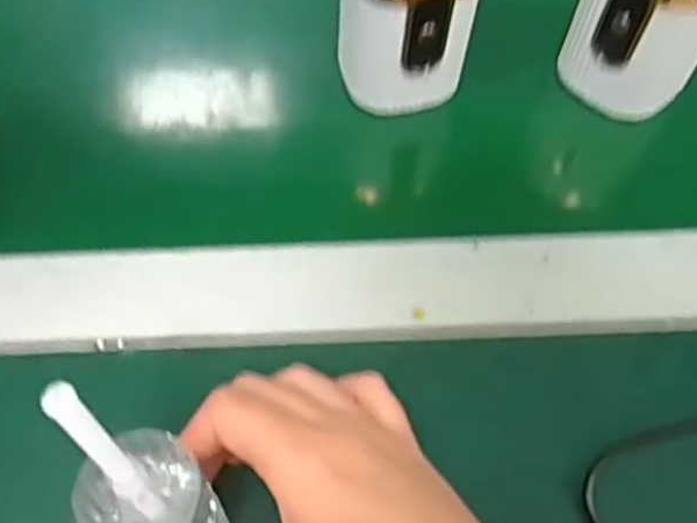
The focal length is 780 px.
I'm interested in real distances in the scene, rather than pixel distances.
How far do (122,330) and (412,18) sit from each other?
172 mm

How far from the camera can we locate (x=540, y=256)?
13.11 inches

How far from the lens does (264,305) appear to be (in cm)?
32.2

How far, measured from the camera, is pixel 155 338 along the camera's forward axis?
12.38 inches

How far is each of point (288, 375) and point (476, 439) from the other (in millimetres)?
77

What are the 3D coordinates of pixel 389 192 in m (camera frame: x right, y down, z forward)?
(0.022, -0.037, 0.443)

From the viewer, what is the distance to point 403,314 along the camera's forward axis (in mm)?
319

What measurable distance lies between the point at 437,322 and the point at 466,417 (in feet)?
0.131

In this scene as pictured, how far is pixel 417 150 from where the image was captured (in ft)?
1.391

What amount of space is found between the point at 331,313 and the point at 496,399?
0.244ft

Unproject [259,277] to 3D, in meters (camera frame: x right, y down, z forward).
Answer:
(-0.038, 0.007, 0.326)

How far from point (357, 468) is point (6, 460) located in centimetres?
15.1

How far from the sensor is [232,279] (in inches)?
12.79

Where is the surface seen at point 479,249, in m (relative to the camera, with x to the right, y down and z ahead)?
(0.054, -0.004, 0.335)

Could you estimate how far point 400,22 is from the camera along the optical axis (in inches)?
12.89

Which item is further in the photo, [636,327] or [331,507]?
[636,327]

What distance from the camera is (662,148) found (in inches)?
26.68

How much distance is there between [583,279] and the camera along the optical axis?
330 millimetres

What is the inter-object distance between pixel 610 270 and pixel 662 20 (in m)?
0.100

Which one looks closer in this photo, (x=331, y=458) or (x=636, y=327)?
(x=331, y=458)
